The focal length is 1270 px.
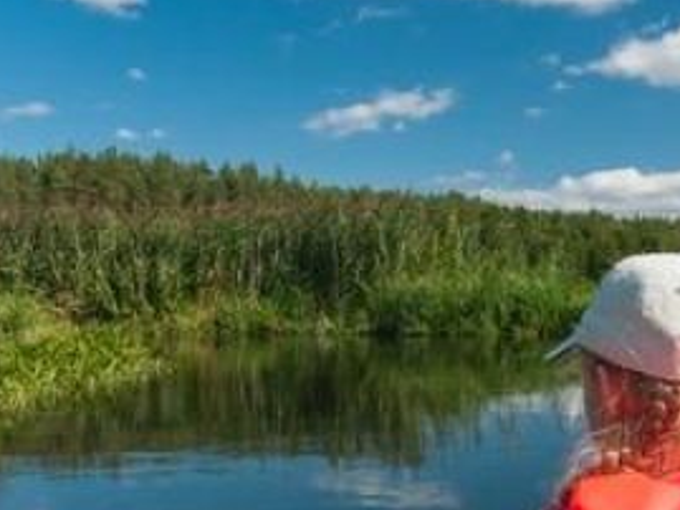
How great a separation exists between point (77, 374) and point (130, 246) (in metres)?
10.7

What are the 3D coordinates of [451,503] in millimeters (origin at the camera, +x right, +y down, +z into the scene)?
(591, 1319, 6709)

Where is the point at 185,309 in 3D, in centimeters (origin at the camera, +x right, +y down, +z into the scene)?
(-278, 98, 2302)

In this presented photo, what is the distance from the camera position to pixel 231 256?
78.4ft

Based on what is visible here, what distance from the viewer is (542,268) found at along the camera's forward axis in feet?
74.2

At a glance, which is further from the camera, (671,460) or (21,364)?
(21,364)

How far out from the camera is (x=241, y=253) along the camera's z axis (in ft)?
78.1

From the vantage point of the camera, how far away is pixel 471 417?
10243 mm

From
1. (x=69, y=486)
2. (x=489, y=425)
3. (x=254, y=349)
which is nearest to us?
(x=69, y=486)

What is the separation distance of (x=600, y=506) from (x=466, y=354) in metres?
15.5

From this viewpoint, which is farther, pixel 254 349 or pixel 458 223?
pixel 458 223

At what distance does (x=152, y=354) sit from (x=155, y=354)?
11.1 inches

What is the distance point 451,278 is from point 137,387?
1004cm

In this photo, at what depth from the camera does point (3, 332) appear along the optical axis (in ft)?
45.0

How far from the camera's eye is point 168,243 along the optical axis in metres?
23.3

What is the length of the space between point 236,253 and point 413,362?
327 inches

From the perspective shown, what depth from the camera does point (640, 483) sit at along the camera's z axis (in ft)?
6.18

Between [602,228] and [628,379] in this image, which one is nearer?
[628,379]

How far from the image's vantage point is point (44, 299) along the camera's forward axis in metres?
20.7

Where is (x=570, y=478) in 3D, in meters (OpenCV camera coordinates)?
(0.38, 0.37, 2.11)

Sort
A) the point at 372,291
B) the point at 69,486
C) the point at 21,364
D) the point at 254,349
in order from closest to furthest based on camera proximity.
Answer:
the point at 69,486, the point at 21,364, the point at 254,349, the point at 372,291

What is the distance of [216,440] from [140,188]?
82.1ft

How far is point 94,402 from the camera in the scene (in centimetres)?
1143
